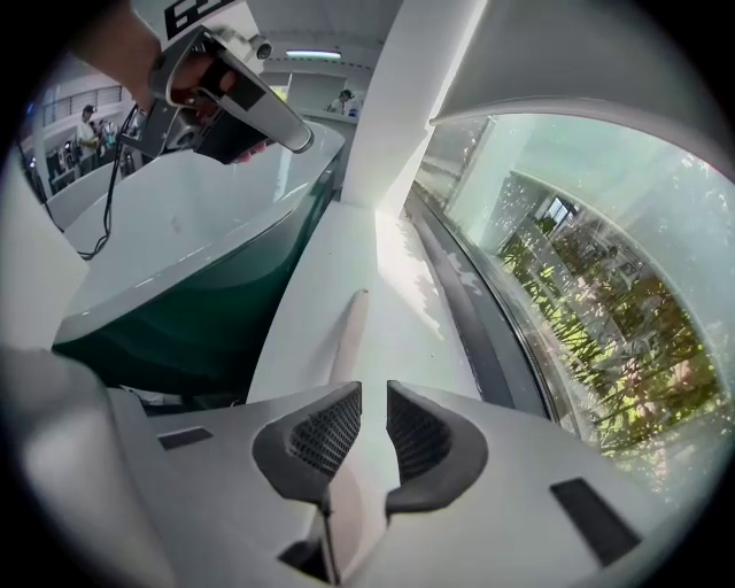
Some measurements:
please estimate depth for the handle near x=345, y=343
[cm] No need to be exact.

Depth: 20 centimeters.

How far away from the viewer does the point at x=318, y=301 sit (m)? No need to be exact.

That's 0.24 meters.

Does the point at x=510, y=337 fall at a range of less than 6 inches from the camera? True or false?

False

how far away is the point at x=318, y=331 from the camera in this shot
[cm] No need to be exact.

Looks like 21 centimeters.

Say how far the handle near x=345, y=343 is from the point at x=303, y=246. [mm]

Roughly 232 millimeters.

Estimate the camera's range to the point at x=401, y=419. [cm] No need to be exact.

Depth: 9 centimeters.

